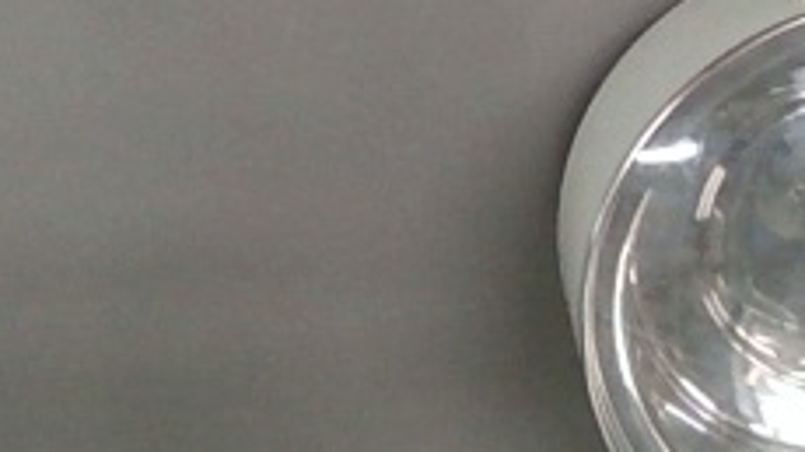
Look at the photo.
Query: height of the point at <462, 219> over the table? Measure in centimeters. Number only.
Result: 0.0
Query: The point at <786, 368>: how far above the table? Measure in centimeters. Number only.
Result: 4.0
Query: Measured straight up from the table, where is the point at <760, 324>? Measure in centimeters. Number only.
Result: 3.5
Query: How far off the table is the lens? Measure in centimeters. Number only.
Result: 60.0
